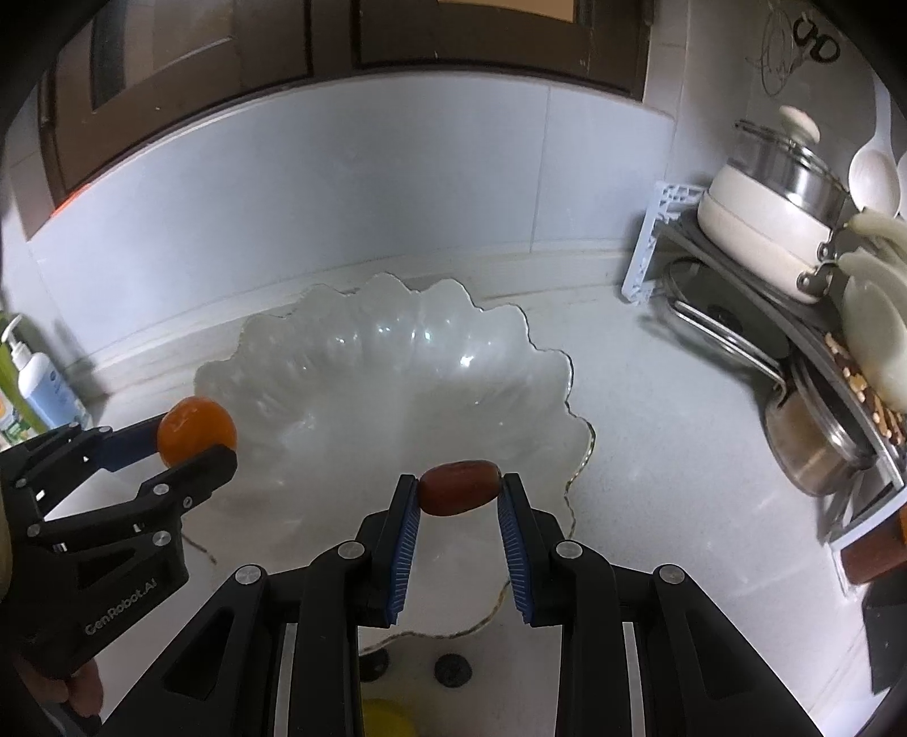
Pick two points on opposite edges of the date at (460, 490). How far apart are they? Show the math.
Real span: about 1.8 cm
Edges: (455, 462), (465, 513)
Span in pixels = sqrt((465 - 455)^2 + (513 - 462)^2) = 52 px
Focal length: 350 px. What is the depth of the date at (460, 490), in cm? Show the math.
Depth = focal length * real span / span in pixels = 350 * 1.8 / 52 = 12.1 cm
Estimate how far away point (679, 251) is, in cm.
36.7
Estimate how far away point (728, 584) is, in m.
0.182
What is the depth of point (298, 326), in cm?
27.9
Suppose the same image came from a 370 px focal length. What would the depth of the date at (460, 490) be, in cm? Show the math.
Depth = focal length * real span / span in pixels = 370 * 1.8 / 52 = 12.8 cm
